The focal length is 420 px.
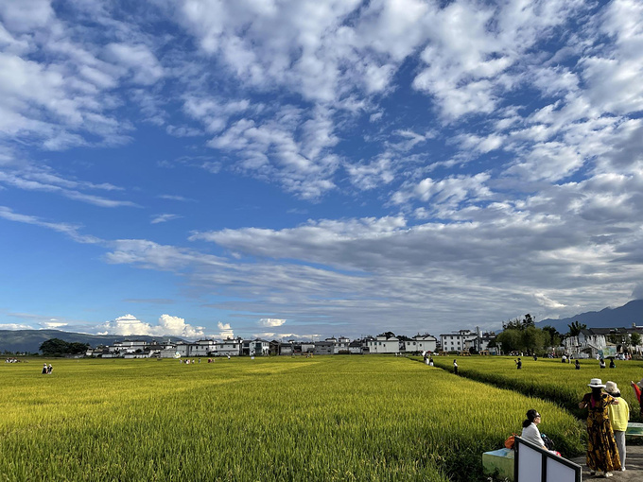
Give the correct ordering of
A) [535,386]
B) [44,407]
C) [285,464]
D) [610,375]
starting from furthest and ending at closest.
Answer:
1. [610,375]
2. [535,386]
3. [44,407]
4. [285,464]

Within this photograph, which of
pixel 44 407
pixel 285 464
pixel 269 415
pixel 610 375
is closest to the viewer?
pixel 285 464

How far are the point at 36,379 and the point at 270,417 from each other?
33.2 m

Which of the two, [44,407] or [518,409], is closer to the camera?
[518,409]

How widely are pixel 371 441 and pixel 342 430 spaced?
1.35 m

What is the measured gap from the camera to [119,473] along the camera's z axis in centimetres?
806

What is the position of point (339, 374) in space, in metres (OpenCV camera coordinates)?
(1.67, 12.10, 37.97)

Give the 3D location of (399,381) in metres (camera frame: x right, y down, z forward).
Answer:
(5.38, 9.68, 28.94)

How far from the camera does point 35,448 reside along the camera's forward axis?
1002 cm

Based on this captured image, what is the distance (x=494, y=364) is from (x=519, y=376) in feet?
75.4

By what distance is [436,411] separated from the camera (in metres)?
14.3

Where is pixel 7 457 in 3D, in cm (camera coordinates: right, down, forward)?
(-697, 481, 930)

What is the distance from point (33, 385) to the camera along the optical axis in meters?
30.4

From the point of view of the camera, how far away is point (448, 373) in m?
40.9

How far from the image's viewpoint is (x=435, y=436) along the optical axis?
10.8 metres

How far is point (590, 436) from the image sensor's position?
953 centimetres

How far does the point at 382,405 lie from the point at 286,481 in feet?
30.1

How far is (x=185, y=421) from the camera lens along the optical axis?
1305cm

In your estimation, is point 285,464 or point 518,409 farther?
point 518,409

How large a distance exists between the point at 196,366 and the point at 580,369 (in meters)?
52.6

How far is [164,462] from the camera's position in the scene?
27.7 ft

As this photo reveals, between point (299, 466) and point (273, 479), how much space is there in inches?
35.4

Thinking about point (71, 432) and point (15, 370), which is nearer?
point (71, 432)
